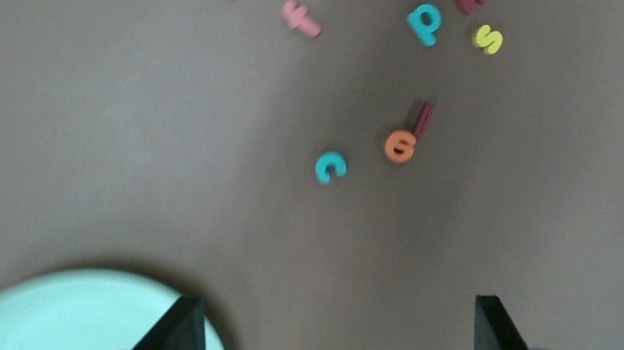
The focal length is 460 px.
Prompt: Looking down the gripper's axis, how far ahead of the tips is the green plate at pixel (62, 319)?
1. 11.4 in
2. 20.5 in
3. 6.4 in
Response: 3. 6.4 in

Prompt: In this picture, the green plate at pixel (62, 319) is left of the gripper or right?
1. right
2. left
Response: 2. left

